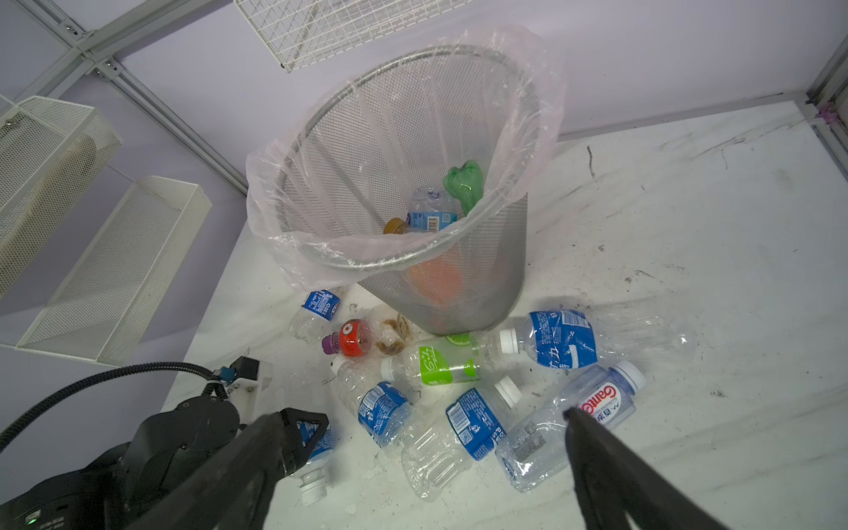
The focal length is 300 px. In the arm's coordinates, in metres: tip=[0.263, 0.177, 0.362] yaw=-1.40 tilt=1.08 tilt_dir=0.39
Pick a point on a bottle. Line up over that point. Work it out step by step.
Bottle: pixel (531, 453)
Where the gripper would land: (522, 450)
Error right in the image ≈ 0.010 m
Error up in the image ≈ -0.003 m
Image right, in the arm's axes = (cos(yaw), sin(yaw)) = (cos(-1.40), sin(-1.40)) = (0.170, -0.985)
Image up, in the arm's axes = (-sin(yaw), cos(yaw)) = (0.985, 0.170)
Move = error right · image right + error up · image up = 0.010 · (0.170, -0.985) + (-0.003) · (0.985, 0.170) = (-0.001, -0.010) m
New position = tip + move = (0.263, 0.177) + (-0.001, -0.010) = (0.262, 0.167) m
Length of the move = √((-0.001)² + (-0.010)²) = 0.010 m
Lined up to begin with (within 0.02 m)? 0.010 < 0.02, so yes
